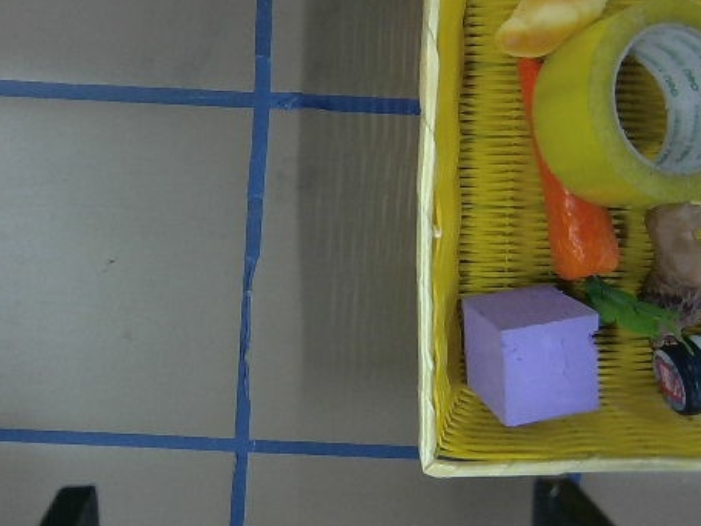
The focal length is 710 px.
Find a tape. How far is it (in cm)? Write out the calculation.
Position in the image: (683, 46)
Endpoints: (640, 5), (640, 206)
Size in pixels = 206 - 5 = 201 px
True size: about 10.6 cm
Depth = focal length * true size / size in pixels = 710 * 10.6 / 201 = 37.4 cm
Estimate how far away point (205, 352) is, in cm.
48.4
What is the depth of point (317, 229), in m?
0.464
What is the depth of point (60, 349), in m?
0.485
